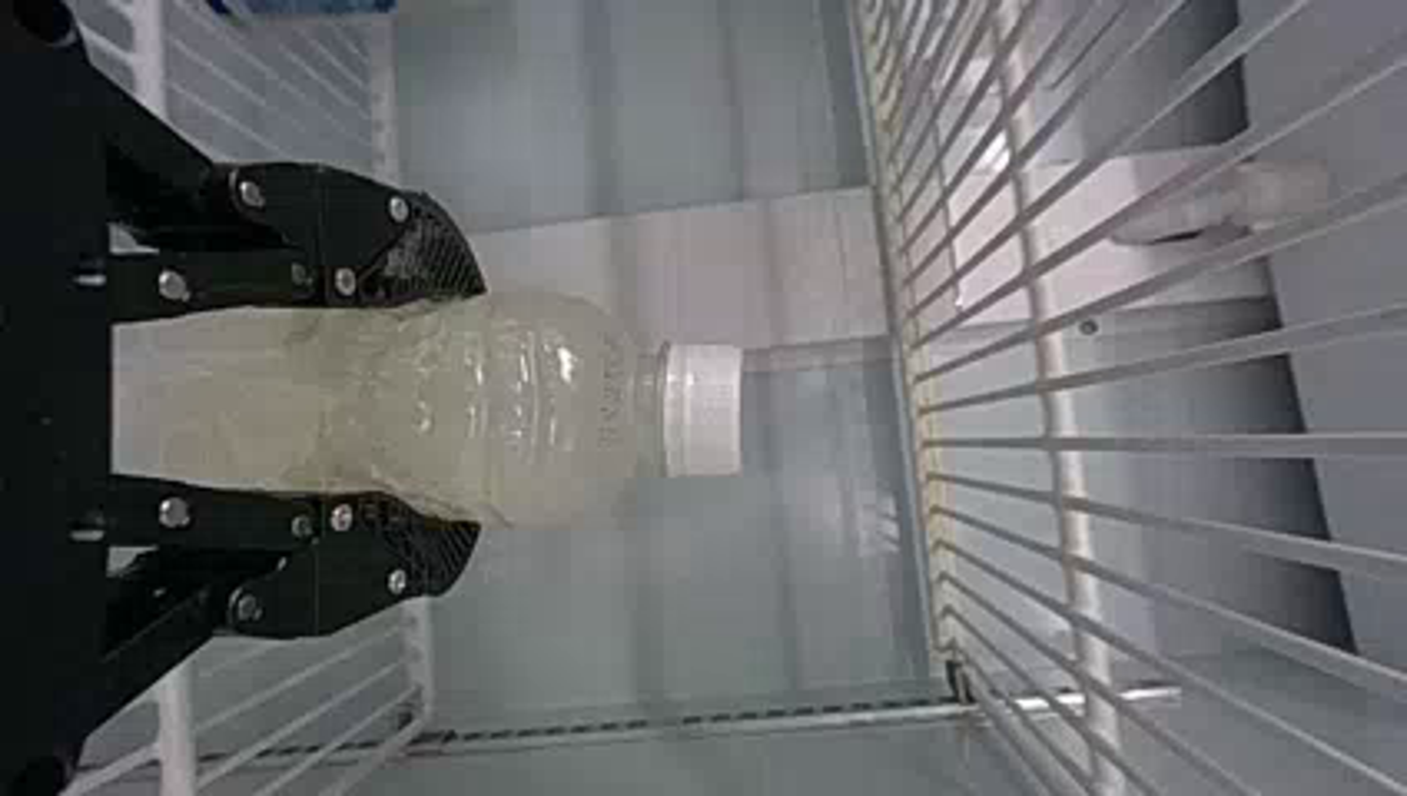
approx. length of the bottle at (486, 406)	10.9 cm.
width (the bottle at (486, 406))	4.3 cm.
